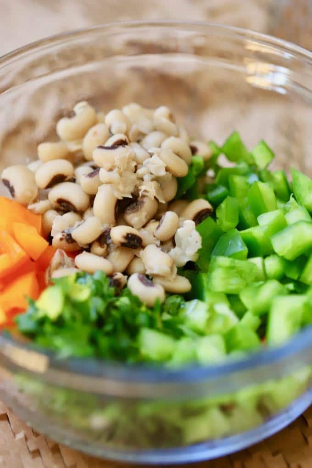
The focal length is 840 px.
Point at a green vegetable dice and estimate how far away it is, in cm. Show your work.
Position in the image: (230, 274)
Edges: (208, 276), (256, 272)
Size in the image = sqrt((256 - 208)^2 + (276 - 272)^2) = 48 px
Real size ≈ 1.2 cm
Distance from the camera = focal length * real size / size in the image = 840 * 1.2 / 48 = 21.0 cm
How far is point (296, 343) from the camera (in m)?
0.172
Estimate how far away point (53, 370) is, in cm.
17.3
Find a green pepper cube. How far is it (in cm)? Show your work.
Position in the image: (207, 241)
Edges: (202, 270), (211, 217)
Size in the image = sqrt((211 - 202)^2 + (270 - 217)^2) = 54 px
Real size ≈ 1.4 cm
Distance from the camera = focal length * real size / size in the image = 840 * 1.4 / 54 = 21.8 cm
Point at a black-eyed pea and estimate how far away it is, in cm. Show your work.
Position in the image: (69, 197)
Edges: (49, 191), (89, 203)
Size in the image = sqrt((89 - 49)^2 + (203 - 191)^2) = 42 px
Real size ≈ 1.1 cm
Distance from the camera = focal length * real size / size in the image = 840 * 1.1 / 42 = 22.0 cm
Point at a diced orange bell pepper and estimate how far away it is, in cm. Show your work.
Position in the image: (29, 239)
Edges: (15, 223), (41, 254)
Size in the image = sqrt((41 - 15)^2 + (254 - 223)^2) = 40 px
Real size ≈ 1.1 cm
Distance from the camera = focal length * real size / size in the image = 840 * 1.1 / 40 = 23.1 cm
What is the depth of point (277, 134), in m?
0.275
